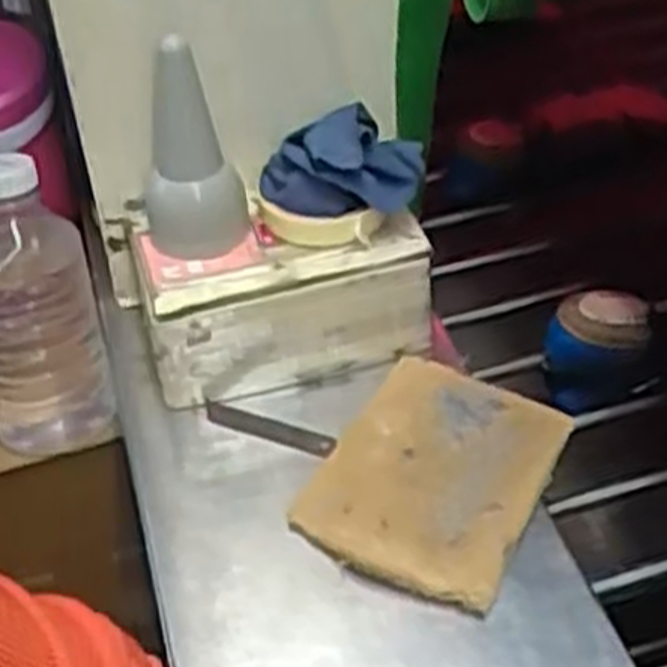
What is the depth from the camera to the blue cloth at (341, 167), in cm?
76.8
